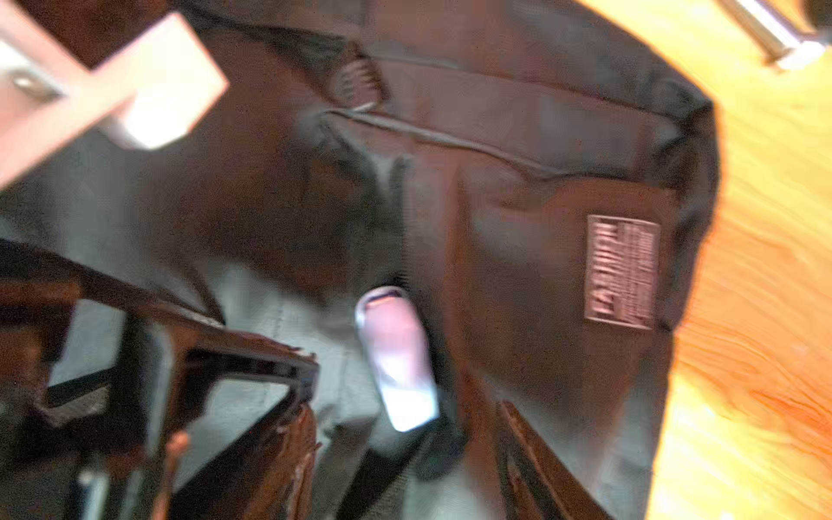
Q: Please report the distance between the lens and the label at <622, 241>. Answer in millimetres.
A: The depth is 130 millimetres.
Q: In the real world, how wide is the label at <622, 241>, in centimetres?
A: About 3.2 centimetres.
